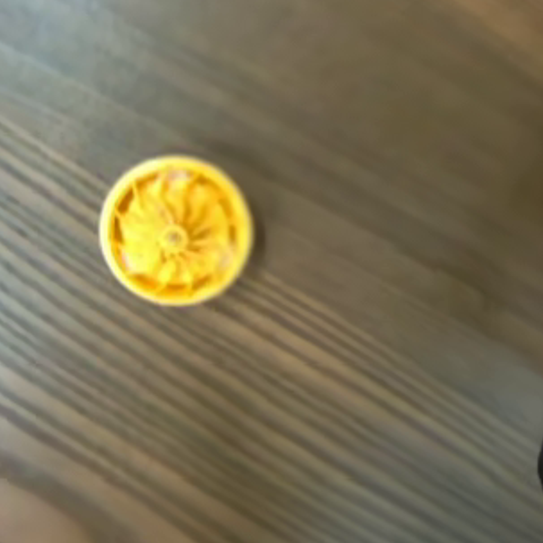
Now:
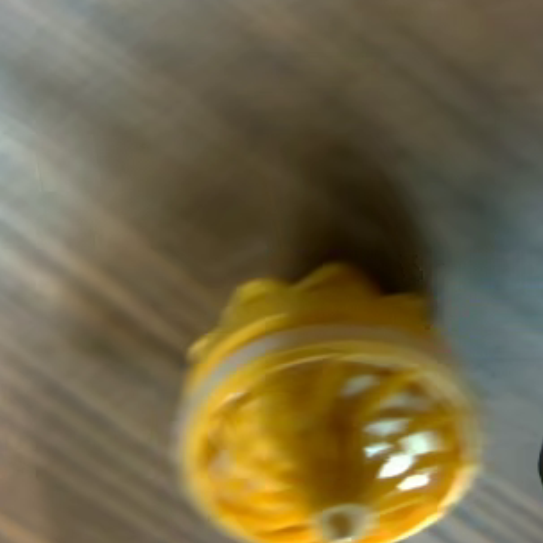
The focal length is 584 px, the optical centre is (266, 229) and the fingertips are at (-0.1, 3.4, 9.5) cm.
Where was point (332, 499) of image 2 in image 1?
[174, 225]
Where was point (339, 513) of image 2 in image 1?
[174, 231]
